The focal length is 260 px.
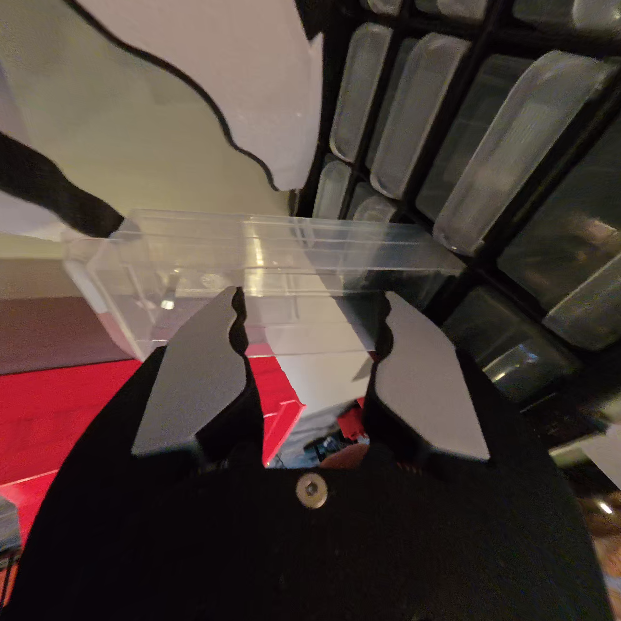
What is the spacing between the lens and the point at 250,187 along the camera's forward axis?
0.663ft

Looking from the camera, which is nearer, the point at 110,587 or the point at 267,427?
the point at 110,587

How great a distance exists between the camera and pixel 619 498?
4396 mm

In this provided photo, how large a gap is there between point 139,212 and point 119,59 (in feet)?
0.330

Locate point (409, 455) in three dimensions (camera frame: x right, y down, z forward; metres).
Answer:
(0.025, 0.037, 0.066)

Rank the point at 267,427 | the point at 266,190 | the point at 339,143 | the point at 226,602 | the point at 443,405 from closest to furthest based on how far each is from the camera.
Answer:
the point at 226,602, the point at 443,405, the point at 339,143, the point at 266,190, the point at 267,427

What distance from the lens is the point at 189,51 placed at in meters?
0.044

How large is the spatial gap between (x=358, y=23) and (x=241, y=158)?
3.86 inches

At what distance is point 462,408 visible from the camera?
69 mm

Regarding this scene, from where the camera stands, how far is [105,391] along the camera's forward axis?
24.4 cm

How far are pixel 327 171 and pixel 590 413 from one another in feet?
0.538

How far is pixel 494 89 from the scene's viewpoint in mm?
87

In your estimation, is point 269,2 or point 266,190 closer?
point 269,2

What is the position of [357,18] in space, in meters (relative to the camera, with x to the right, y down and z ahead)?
(0.025, -0.154, 0.138)

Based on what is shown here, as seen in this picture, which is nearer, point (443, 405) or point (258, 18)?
point (258, 18)

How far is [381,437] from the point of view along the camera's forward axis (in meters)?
0.073

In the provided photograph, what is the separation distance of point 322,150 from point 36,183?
0.160 meters

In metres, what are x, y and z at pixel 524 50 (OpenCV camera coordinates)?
(0.065, -0.079, 0.079)

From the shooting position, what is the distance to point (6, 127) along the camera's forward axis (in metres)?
0.076

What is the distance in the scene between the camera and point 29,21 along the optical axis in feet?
0.374

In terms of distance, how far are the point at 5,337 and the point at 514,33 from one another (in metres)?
0.350

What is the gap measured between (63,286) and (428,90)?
0.859 ft

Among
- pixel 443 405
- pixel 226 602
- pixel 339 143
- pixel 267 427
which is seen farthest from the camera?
pixel 267 427
